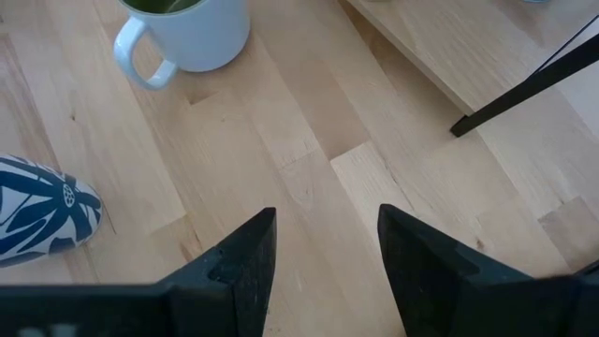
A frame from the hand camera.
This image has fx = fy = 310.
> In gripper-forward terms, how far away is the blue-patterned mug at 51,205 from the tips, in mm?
100 millimetres
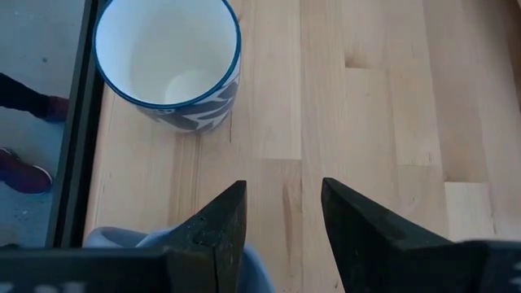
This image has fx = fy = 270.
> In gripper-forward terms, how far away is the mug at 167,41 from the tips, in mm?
120 millimetres
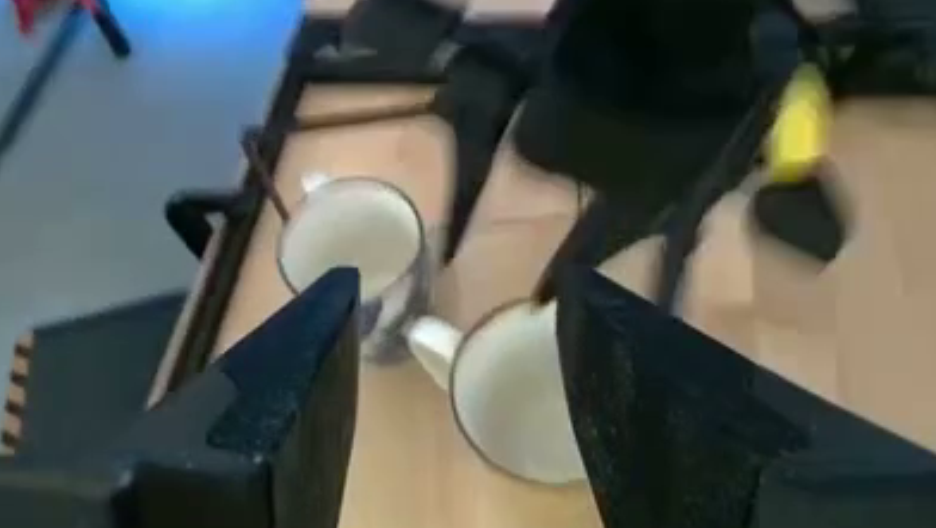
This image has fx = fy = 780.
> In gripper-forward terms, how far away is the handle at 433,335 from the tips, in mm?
278 millimetres
